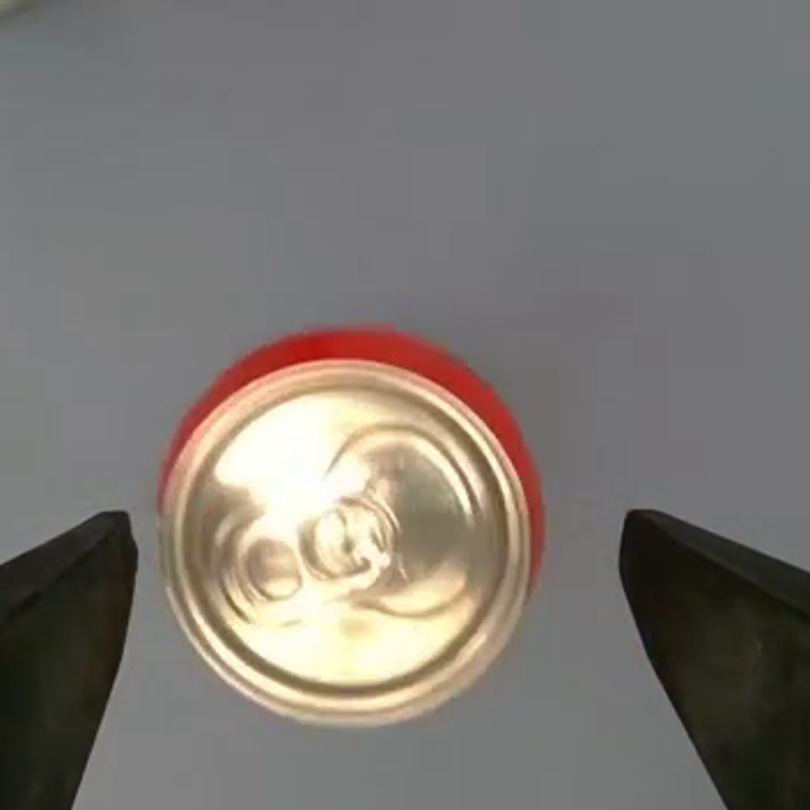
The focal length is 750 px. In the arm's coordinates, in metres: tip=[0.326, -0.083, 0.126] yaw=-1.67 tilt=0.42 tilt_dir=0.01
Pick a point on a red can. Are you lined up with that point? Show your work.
Red can: pixel (349, 526)
Going straight down, the gripper lands at: (375, 545)
Gap right in the image ~ -0.004 m
Gap up in the image ~ 0.004 m
Image right, in the arm's axes = (cos(yaw), sin(yaw)) = (cos(-1.67), sin(-1.67)) = (-0.099, -0.995)
Image up, in the arm's axes = (-sin(yaw), cos(yaw)) = (0.995, -0.099)
Move = gap right * image right + gap up * image up = -0.004 * (-0.099, -0.995) + 0.004 * (0.995, -0.099) = (0.004, 0.004) m
Target = tip + move = (0.326, -0.083) + (0.004, 0.004) = (0.330, -0.079) m
Distance to move = sqrt(0.004**2 + 0.004**2) = 0.006 m
Lined up (within 0.02 m)? 0.006 < 0.02, so yes
